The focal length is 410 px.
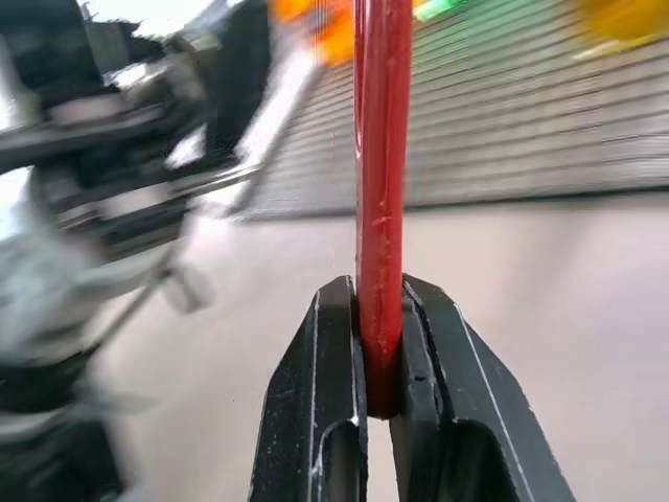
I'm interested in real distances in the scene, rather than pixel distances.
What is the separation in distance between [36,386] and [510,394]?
0.280 m

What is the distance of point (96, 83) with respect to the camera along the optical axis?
15.9 cm

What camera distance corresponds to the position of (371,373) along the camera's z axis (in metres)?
0.071

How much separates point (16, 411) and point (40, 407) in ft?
0.042

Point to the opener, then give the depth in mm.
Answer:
(382, 157), 63 mm

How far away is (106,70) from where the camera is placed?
6.31 inches

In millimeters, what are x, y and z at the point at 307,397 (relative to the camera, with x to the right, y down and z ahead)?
(-3, 22, 61)

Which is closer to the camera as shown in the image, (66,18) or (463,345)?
(463,345)

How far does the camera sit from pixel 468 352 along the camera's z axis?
0.220 feet

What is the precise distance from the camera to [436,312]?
76 millimetres

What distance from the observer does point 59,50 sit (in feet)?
0.498

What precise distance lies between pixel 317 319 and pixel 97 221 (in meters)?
0.108

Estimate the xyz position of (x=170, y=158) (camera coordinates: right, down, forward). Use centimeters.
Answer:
(-6.0, -3.4, 15.5)

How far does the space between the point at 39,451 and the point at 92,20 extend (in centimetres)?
26.2

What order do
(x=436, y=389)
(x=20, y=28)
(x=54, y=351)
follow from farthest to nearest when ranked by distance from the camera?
(x=54, y=351) → (x=20, y=28) → (x=436, y=389)

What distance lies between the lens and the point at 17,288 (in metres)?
0.199

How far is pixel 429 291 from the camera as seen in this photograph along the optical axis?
0.082 metres

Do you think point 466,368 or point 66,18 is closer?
point 466,368
